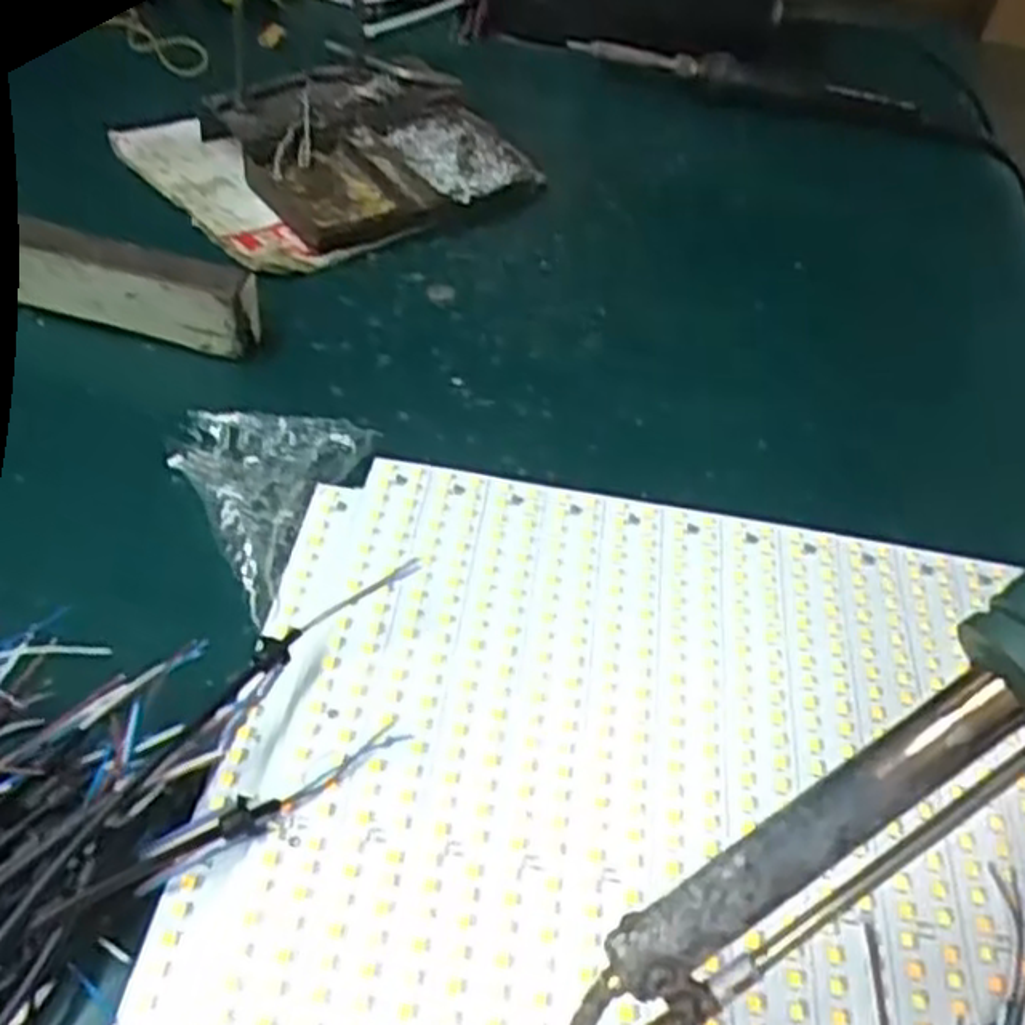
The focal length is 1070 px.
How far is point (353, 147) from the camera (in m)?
0.444
